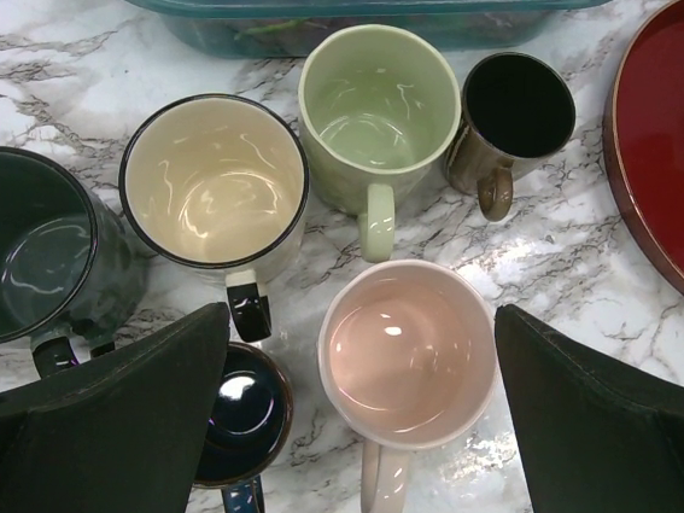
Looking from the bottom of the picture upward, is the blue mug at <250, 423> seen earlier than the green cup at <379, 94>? Yes
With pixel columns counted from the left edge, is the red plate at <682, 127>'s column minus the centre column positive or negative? Positive
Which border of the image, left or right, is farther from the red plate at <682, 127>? Left
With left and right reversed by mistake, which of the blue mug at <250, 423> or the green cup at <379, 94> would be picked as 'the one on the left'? The green cup
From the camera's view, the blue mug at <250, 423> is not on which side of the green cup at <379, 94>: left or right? Right
